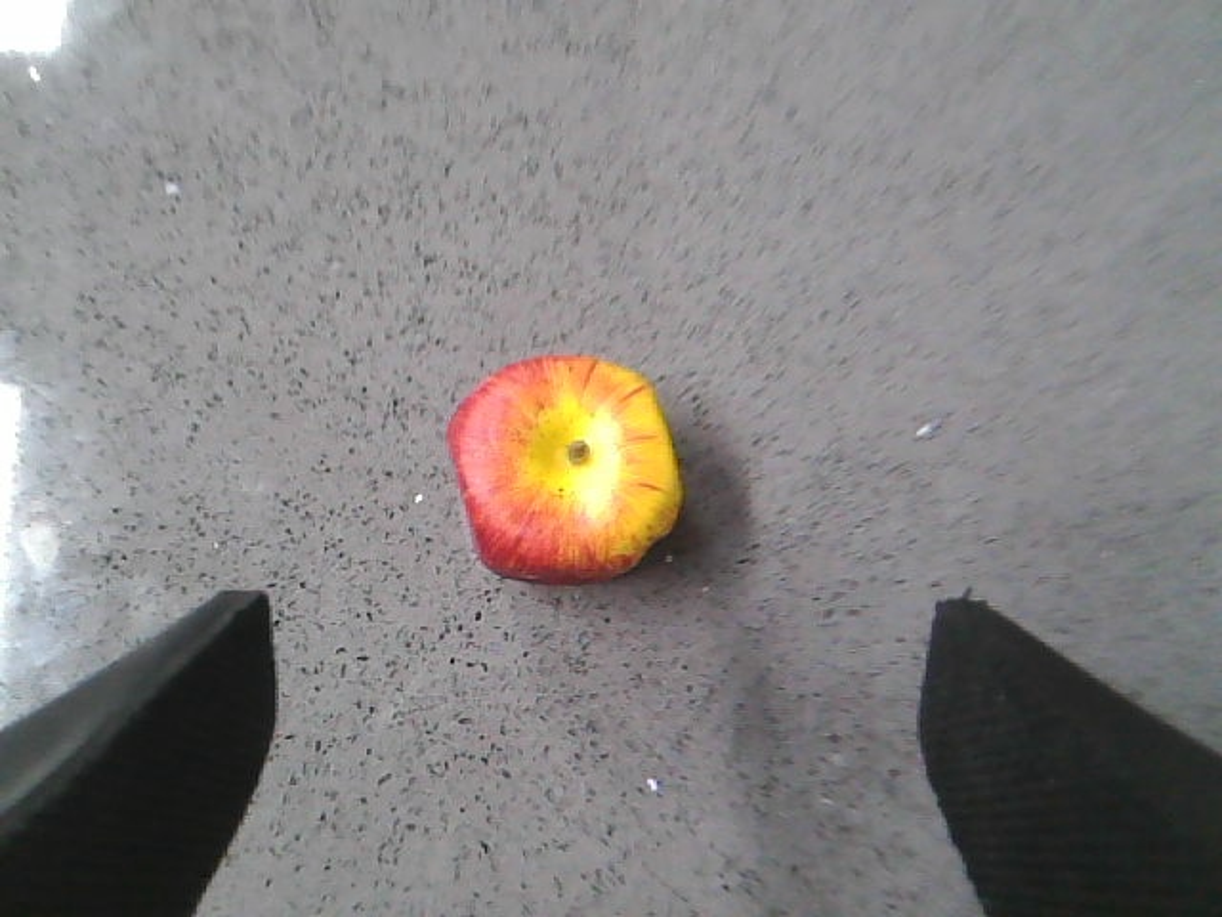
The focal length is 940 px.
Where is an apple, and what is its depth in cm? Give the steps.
Location: (566, 469)
Opposite edges: (539, 358), (596, 580)
Apparent span = sqrt((596 - 539)^2 + (580 - 358)^2) = 229 px
Physical span: about 6.3 cm
Distance from the camera = focal length * physical span / apparent span = 940 * 6.3 / 229 = 25.9 cm
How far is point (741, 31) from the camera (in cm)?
37.8
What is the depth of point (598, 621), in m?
0.30
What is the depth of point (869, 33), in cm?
38.5
